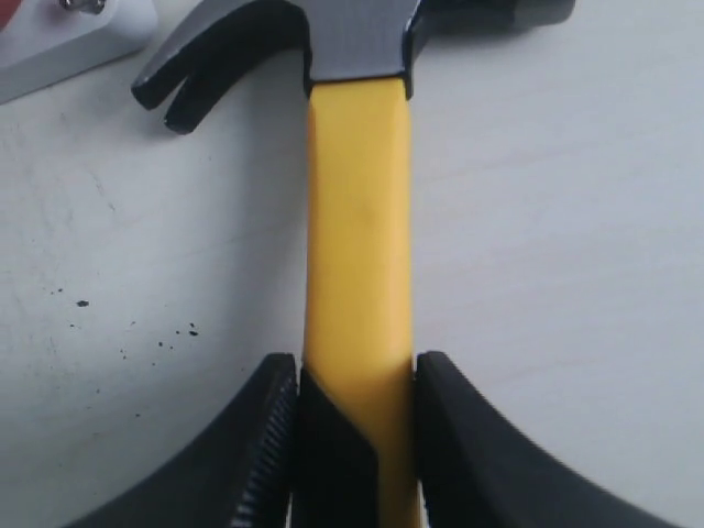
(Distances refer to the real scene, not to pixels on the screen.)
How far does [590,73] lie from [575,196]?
0.033 m

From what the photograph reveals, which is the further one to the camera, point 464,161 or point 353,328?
point 464,161

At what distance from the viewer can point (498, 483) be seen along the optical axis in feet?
0.228

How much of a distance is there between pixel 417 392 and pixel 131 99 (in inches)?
4.73

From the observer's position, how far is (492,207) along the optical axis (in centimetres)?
15.0

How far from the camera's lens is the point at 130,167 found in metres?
0.163

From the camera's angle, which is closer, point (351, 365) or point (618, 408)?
point (351, 365)

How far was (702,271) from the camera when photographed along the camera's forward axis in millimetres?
143

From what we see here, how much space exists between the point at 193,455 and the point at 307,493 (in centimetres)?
2.7

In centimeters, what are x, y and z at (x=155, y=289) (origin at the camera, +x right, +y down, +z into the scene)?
(-5.8, 1.4, 16.4)

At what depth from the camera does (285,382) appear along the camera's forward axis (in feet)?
0.331

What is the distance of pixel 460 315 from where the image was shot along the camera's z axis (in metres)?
0.152

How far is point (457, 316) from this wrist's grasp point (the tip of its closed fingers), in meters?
0.045

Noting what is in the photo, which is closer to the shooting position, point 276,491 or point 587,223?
point 276,491

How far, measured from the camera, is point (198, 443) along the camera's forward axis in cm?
8.1

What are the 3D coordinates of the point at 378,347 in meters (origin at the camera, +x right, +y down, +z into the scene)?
(0.005, 0.020, 0.101)

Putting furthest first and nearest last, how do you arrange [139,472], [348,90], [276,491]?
[139,472] → [348,90] → [276,491]

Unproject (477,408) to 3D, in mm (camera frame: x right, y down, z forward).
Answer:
(21, 28, 91)

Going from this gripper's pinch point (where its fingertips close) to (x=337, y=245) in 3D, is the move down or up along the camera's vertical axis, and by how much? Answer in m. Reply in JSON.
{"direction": "up", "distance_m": 0.033}

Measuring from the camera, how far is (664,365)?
0.145 metres

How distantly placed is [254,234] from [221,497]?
0.099 metres

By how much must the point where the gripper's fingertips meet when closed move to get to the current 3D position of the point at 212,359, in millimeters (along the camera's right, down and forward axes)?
(-43, 1, 42)

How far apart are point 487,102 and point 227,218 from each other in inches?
3.18

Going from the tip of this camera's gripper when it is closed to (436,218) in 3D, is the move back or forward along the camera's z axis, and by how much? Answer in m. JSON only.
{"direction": "forward", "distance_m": 0.032}

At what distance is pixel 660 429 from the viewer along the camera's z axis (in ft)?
0.477

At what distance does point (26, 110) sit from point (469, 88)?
13.3 centimetres

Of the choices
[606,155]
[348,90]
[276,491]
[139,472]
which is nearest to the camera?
[276,491]
